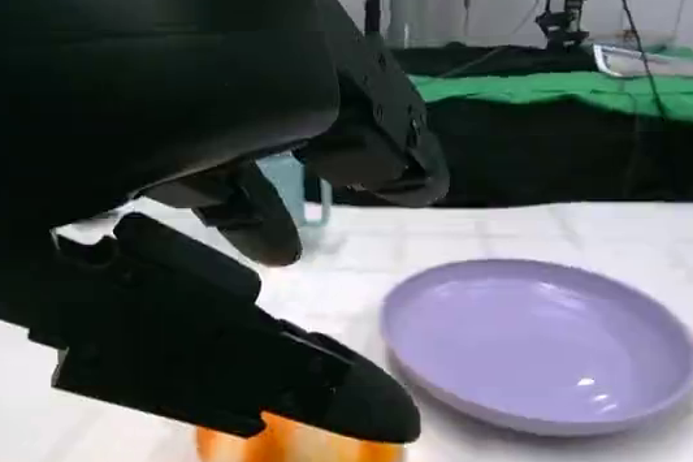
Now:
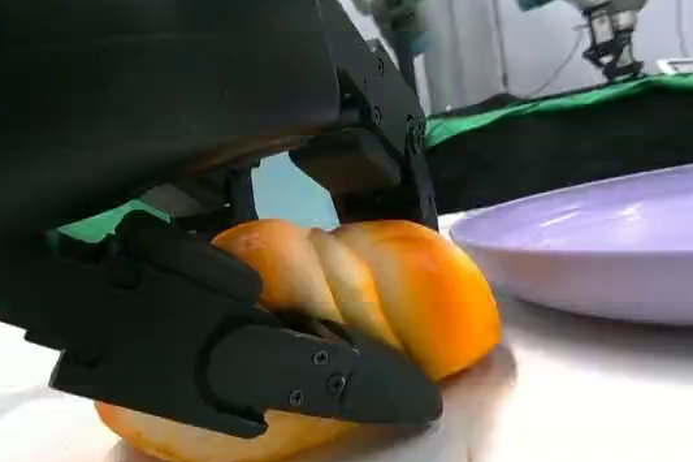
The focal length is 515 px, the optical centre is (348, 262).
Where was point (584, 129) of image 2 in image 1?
[511, 124]
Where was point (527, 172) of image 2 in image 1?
[458, 150]
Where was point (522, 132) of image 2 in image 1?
[461, 114]
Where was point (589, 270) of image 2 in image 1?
[442, 383]
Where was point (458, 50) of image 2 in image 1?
out of view
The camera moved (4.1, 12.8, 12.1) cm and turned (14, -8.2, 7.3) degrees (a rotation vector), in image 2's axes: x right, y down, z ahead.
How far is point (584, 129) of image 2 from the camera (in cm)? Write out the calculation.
Same point in image 1: (511, 124)
Lens distortion: small
Corrected for the turn = (511, 124) rotated by (-14, 8.2, -7.3) degrees = (576, 225)
Disparity in y = 225 - 129 = 96 px
Pixels from centre = 225 - 262 = -37 px
Depth = (focal length * move down - pixels from centre * move ahead) / disparity = (515 * 12.8 - (-37) * 12.1) / 96 = (6592 - (-447.7)) / 96 = 7039.7 / 96 = 73.3 cm
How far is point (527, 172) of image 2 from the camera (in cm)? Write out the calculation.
Same point in image 1: (458, 150)
Lens distortion: small
Corrected for the turn = (458, 150) rotated by (-14, 8.2, -7.3) degrees = (527, 258)
Disparity in y = 258 - 172 = 86 px
Pixels from centre = 258 - 262 = -4 px
Depth = (focal length * move down - pixels from centre * move ahead) / disparity = (515 * 12.8 - (-4) * 12.1) / 86 = (6592 - (-48.4)) / 86 = 6640.4 / 86 = 77.2 cm
